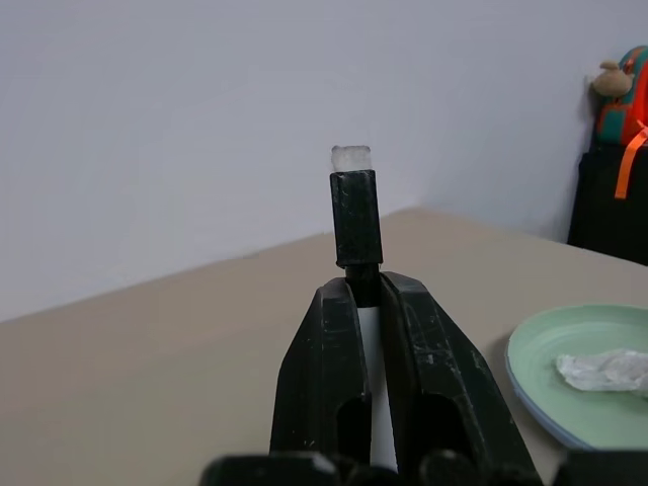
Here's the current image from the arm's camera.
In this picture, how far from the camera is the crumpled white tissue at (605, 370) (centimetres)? 30.6cm
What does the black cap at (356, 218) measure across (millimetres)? 11mm
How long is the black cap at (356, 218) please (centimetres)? 2.3cm
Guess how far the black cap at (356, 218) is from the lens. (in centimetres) 9.6cm
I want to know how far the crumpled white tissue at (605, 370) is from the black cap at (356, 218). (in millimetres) 314mm
